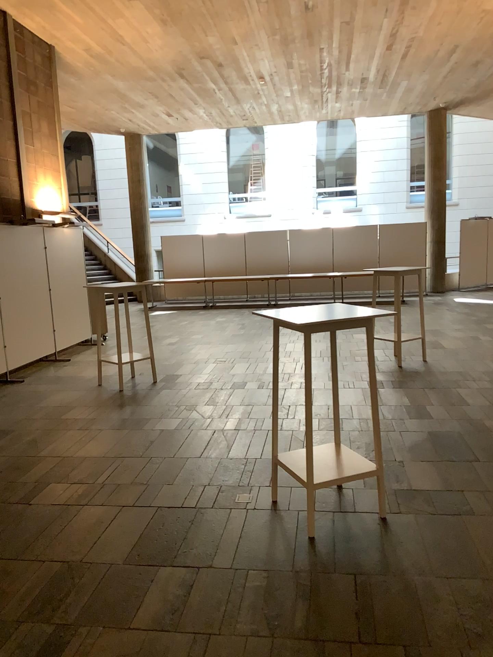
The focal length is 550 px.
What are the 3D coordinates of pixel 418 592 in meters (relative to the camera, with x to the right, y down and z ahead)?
(0.77, 1.21, 2.43)

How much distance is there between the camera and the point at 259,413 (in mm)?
4973

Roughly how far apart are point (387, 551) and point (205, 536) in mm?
962

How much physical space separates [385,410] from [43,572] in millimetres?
3199

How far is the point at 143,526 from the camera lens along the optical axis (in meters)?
3.11

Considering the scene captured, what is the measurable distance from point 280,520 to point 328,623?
0.88m

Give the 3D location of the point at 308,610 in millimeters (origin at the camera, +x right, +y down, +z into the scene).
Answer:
(268, 1239, 2340)

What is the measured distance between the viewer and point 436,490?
337 centimetres

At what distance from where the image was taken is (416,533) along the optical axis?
2898 millimetres

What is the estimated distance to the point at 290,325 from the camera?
2.93 m

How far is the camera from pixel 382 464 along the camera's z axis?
376cm

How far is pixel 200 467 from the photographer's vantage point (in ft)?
12.8

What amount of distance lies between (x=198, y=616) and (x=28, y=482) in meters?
1.89

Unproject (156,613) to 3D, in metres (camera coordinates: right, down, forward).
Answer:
(-0.38, 1.27, 2.37)

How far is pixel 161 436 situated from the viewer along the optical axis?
454cm

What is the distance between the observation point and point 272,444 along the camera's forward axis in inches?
128
